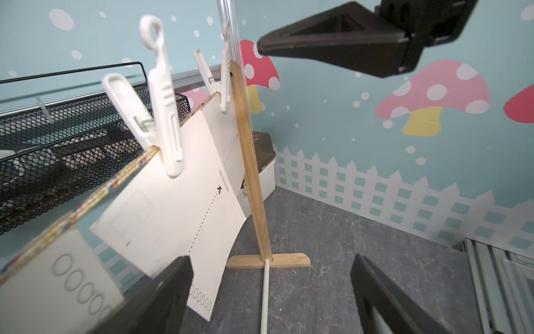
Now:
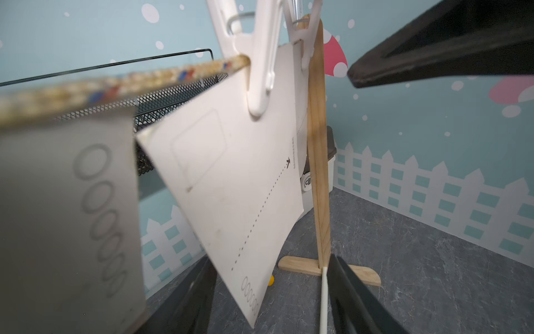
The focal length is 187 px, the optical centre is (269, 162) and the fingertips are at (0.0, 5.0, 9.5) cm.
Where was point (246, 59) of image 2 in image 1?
[156, 148]
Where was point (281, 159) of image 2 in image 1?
[210, 189]
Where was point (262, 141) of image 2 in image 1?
[186, 188]
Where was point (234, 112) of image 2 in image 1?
[155, 182]
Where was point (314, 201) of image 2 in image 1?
[249, 206]
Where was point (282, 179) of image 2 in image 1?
[216, 204]
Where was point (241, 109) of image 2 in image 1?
[161, 177]
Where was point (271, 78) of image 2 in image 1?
[179, 153]
